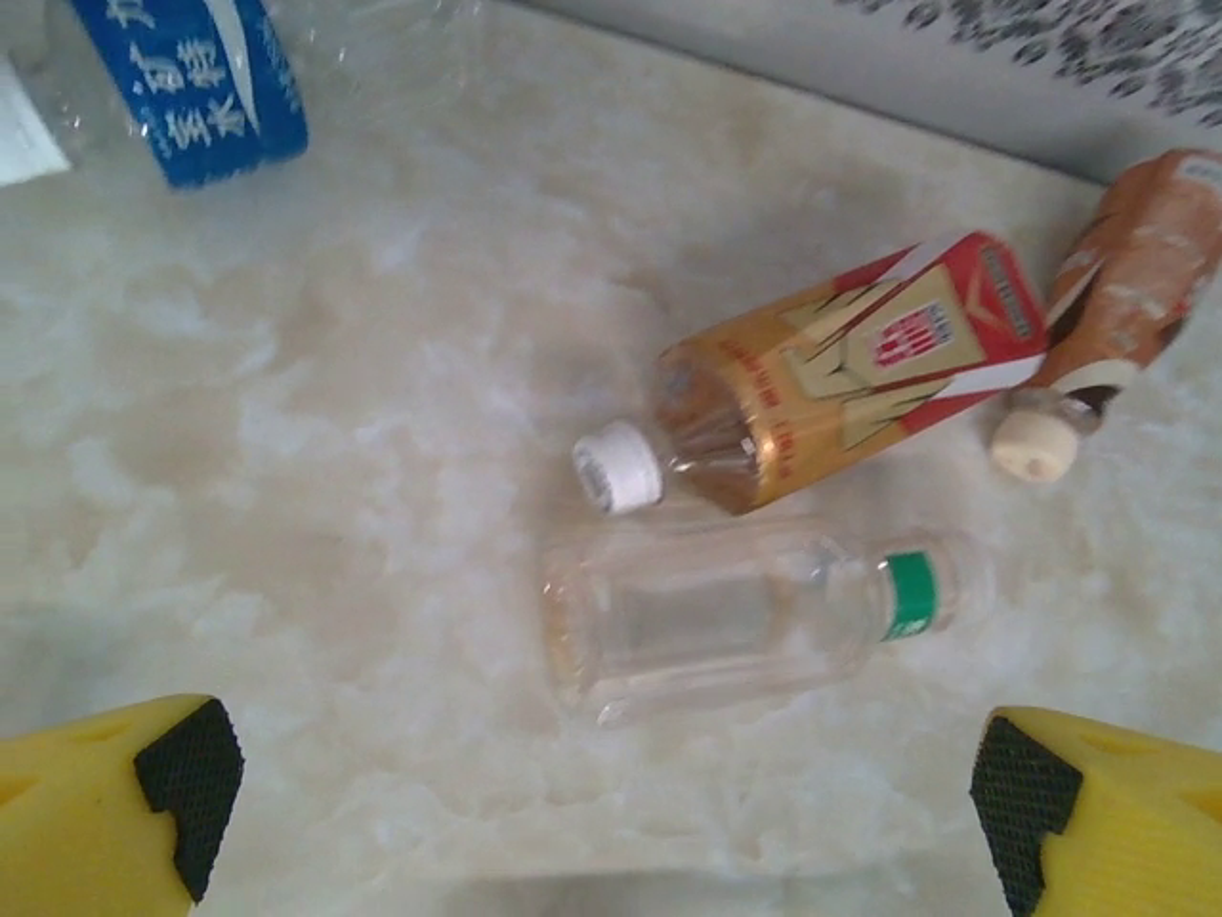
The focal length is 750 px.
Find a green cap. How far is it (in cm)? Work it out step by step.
Pixel: (911, 595)
Opposite edges: (911, 553), (911, 635)
Span in the image = 635 - 553 = 82 px
True span ~ 2.9 cm
Depth = focal length * true span / span in the image = 750 * 2.9 / 82 = 26.5 cm
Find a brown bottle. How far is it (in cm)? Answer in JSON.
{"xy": [1125, 268], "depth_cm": 32.4}
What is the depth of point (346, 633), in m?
0.250
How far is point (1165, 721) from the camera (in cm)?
35.0
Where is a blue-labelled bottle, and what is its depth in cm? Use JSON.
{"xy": [193, 86], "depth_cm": 21.8}
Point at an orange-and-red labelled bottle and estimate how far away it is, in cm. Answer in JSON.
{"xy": [841, 373], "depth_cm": 24.9}
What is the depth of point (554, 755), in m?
0.264
